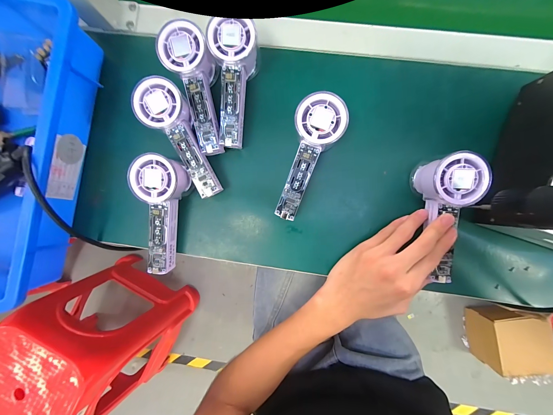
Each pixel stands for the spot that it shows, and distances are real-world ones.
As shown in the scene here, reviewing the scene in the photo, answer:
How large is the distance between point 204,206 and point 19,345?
76.7cm

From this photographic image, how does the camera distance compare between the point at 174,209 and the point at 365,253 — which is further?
the point at 174,209

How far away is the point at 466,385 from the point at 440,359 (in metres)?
0.151

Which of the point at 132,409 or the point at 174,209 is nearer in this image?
the point at 174,209

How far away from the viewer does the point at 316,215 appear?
32.1 centimetres

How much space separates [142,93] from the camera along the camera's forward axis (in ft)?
0.877

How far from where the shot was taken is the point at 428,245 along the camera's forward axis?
25.1cm

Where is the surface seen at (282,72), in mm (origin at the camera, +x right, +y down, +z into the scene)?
(8, -183, 318)

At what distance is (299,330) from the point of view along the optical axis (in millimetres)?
307

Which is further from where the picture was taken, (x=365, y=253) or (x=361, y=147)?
(x=361, y=147)

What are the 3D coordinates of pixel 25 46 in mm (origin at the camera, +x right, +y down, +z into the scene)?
(-340, -218, 316)

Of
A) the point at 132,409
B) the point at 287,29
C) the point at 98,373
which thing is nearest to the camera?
the point at 287,29

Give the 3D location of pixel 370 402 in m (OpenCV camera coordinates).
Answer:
(0.137, 0.286, 0.341)

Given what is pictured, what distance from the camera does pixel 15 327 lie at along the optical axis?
0.630 m

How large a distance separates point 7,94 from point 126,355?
2.471ft

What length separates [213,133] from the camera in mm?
291

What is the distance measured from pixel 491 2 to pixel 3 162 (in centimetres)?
222.7

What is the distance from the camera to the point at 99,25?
1.070 ft

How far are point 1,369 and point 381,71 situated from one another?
1.132 meters

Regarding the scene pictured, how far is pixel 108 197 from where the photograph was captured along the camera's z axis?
0.346 meters

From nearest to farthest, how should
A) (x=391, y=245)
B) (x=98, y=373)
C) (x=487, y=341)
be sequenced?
1. (x=391, y=245)
2. (x=98, y=373)
3. (x=487, y=341)

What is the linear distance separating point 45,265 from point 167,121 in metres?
0.240

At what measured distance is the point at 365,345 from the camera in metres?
0.421
